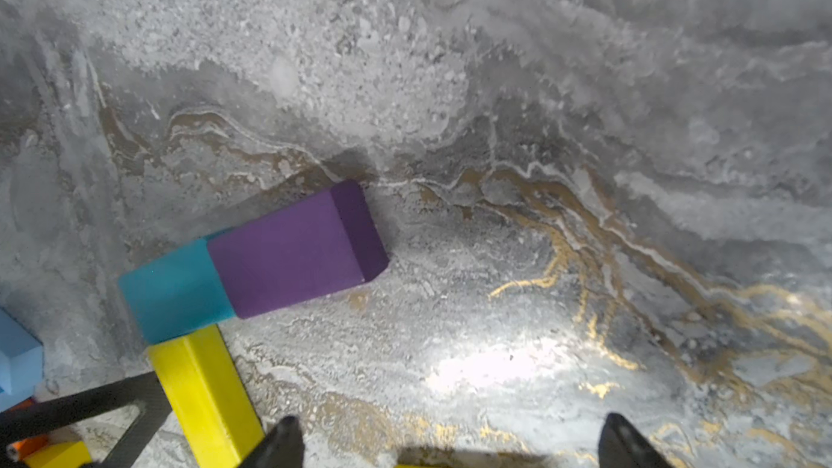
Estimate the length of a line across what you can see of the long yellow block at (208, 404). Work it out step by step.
True size ≈ 3.2 cm
Edges: (178, 419), (245, 388)
Apparent size = sqrt((245 - 178)^2 + (419 - 388)^2) = 74 px
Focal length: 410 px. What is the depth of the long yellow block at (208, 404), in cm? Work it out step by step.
Distance from the camera = focal length * true size / apparent size = 410 * 3.2 / 74 = 17.7 cm
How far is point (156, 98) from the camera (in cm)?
15.9
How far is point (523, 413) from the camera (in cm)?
13.2
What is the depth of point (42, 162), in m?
0.195
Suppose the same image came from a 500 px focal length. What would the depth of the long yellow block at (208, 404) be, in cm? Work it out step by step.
Distance from the camera = focal length * true size / apparent size = 500 * 3.2 / 74 = 21.6 cm
